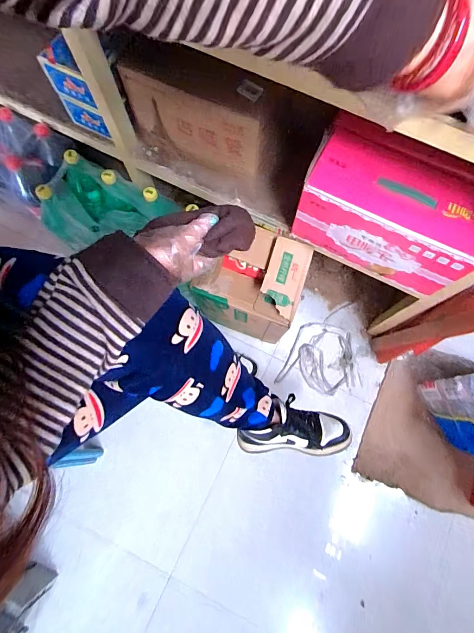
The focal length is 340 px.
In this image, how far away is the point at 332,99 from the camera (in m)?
0.40

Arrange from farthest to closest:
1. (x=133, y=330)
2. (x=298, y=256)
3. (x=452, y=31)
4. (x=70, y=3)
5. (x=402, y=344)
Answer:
(x=402, y=344) → (x=298, y=256) → (x=133, y=330) → (x=452, y=31) → (x=70, y=3)

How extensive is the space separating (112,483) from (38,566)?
212mm

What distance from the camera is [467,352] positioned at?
0.80 meters

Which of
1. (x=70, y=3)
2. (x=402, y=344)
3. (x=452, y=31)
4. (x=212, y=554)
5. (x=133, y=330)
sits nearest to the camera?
(x=70, y=3)

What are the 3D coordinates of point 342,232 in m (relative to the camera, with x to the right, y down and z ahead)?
(0.189, -0.150, 0.590)

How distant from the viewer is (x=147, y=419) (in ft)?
3.65

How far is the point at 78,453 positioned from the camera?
0.82 meters

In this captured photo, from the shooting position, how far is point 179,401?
18.44 inches

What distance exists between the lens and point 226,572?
93.0 cm

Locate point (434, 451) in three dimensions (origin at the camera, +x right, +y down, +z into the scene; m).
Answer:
(0.534, 0.365, 0.902)

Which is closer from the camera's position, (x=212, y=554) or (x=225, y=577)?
(x=225, y=577)

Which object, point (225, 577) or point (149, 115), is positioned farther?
point (225, 577)

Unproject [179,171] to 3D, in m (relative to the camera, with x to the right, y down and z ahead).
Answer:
(-0.127, -0.324, 0.748)

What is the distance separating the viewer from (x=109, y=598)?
0.90 metres

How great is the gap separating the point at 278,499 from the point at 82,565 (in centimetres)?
63.3

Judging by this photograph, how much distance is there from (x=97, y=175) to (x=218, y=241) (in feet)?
1.74

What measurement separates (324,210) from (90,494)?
0.90 m

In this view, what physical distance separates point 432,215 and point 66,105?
0.77 metres

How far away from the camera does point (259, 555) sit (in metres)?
0.99

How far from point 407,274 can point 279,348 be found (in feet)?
1.49

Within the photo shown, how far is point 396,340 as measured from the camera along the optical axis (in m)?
0.87

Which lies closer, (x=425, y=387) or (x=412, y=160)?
(x=412, y=160)
